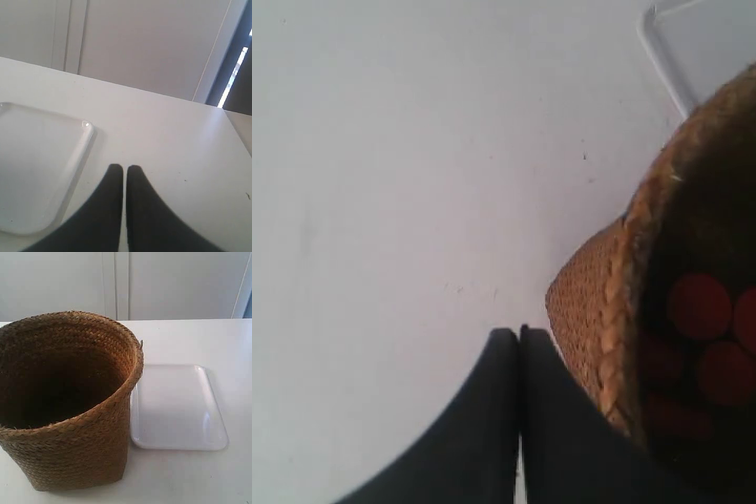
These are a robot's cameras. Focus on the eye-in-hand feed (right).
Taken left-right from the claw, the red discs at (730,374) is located 0.153 m to the right.
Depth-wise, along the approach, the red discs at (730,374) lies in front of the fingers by 0.209 m.
